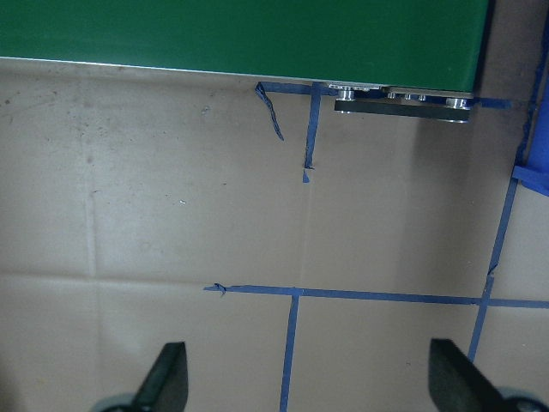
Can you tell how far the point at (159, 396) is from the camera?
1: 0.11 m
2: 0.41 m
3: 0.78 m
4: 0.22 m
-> 1
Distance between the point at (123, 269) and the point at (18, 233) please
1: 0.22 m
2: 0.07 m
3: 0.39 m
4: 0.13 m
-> 4
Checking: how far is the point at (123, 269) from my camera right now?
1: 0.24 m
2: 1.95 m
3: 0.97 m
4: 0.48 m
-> 4
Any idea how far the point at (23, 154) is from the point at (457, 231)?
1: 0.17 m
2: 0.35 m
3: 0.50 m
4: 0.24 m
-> 3
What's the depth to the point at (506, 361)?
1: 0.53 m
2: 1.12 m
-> 1
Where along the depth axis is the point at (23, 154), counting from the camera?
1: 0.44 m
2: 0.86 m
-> 1
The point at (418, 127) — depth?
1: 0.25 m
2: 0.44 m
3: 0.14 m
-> 2
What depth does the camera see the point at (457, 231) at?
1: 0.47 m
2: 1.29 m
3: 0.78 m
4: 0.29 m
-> 1
